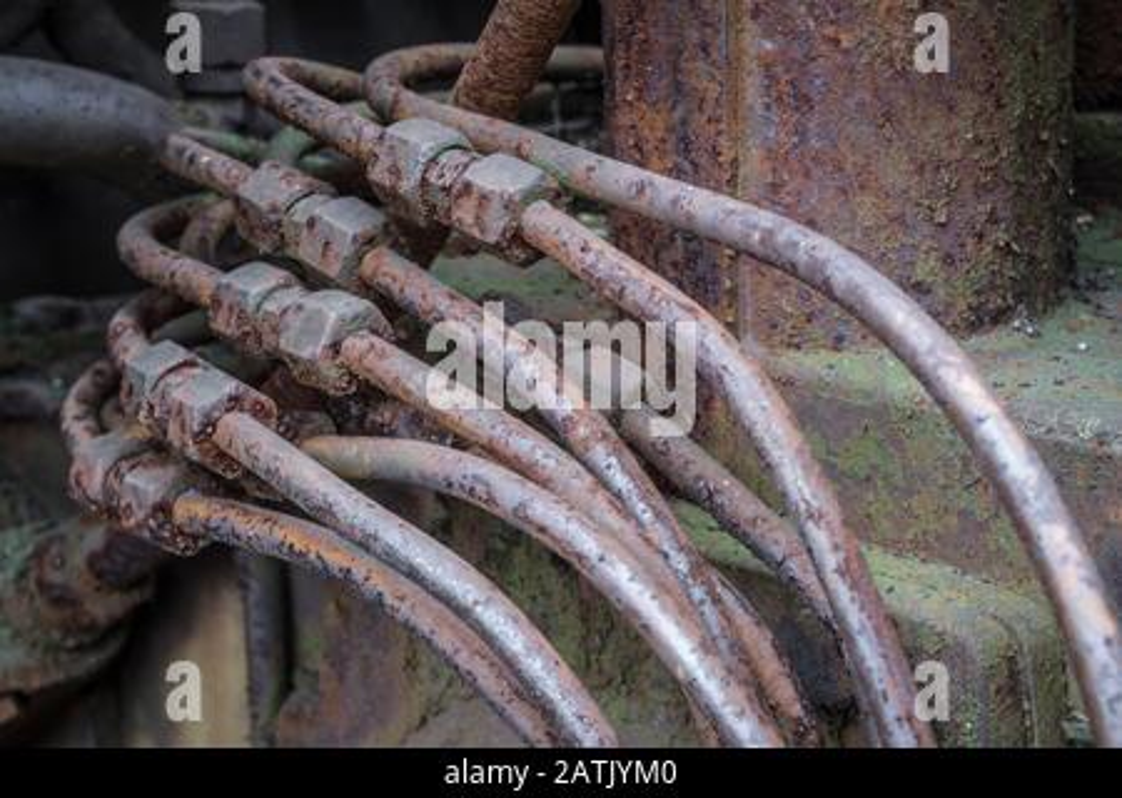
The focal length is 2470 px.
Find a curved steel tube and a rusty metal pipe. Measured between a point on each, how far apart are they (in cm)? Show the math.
Curved steel tube: at (479, 427), depth ≈ 59.6 cm
Rusty metal pipe: at (776, 452), depth ≈ 55.8 cm
Difference in the image plane ≈ 6.8 cm
Depth difference = 59.6 - 55.8 = 3.8 cm
Distance = √(difference in the image plane² + depth difference²) = √(6.8² + 3.8²) = 7.8 cm
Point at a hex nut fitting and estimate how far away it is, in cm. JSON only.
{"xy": [203, 412], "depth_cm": 63.0}
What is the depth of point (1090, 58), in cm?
77.6
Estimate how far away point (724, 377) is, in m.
0.571
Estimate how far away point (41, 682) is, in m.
0.806
